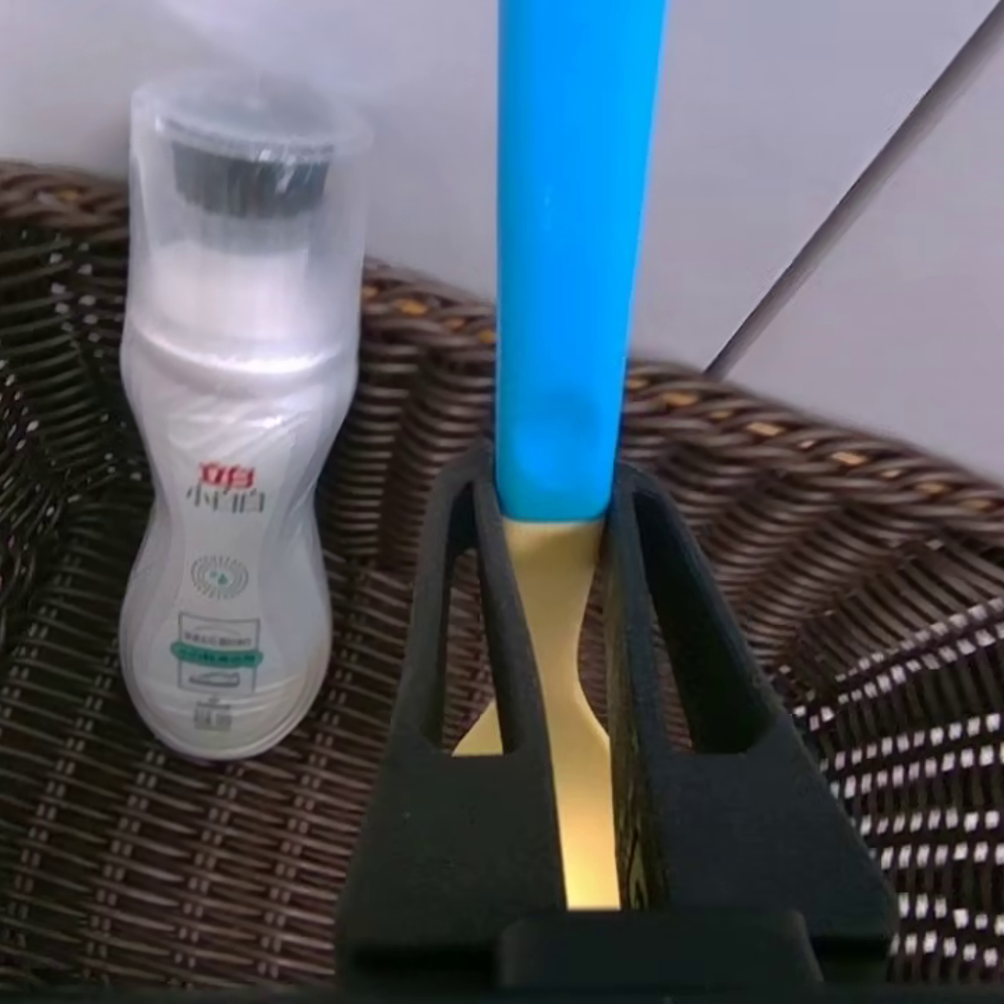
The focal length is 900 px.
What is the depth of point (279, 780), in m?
0.245
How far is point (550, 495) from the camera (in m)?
0.121
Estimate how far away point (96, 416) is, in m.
0.242
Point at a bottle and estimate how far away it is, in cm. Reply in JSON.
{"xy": [247, 144], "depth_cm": 13.6}
